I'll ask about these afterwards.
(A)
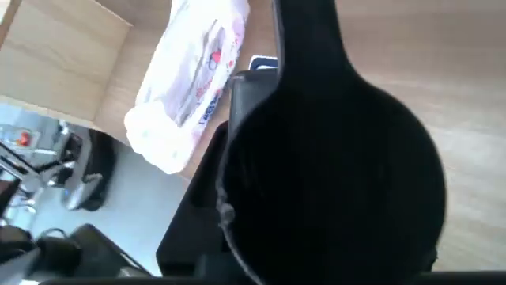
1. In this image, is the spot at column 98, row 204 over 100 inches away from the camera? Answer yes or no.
no
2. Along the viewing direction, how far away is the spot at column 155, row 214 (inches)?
59.3
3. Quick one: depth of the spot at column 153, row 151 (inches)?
19.5
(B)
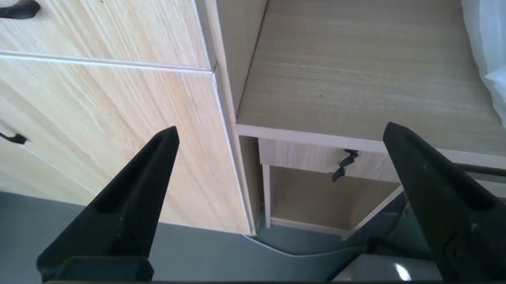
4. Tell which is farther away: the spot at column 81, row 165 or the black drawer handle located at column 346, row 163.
spot at column 81, row 165
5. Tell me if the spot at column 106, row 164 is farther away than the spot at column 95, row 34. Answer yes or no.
yes
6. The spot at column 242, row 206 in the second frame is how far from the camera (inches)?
24.9
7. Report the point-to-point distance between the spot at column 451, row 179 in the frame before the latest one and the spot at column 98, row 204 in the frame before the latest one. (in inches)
79.4
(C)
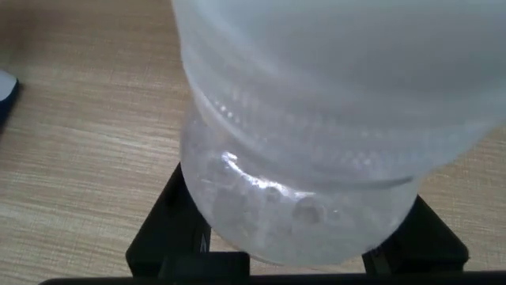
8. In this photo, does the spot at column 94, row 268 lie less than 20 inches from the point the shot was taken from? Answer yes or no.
yes
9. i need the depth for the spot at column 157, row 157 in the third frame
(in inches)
8.5
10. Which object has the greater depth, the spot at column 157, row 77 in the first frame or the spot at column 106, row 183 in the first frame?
spot at column 106, row 183 in the first frame
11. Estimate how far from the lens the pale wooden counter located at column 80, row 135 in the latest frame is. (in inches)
8.8
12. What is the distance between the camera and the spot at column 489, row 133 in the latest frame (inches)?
8.7
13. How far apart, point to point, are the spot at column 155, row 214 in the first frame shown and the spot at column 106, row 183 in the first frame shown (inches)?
23.0
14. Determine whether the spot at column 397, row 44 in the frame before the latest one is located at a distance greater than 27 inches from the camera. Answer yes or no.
no
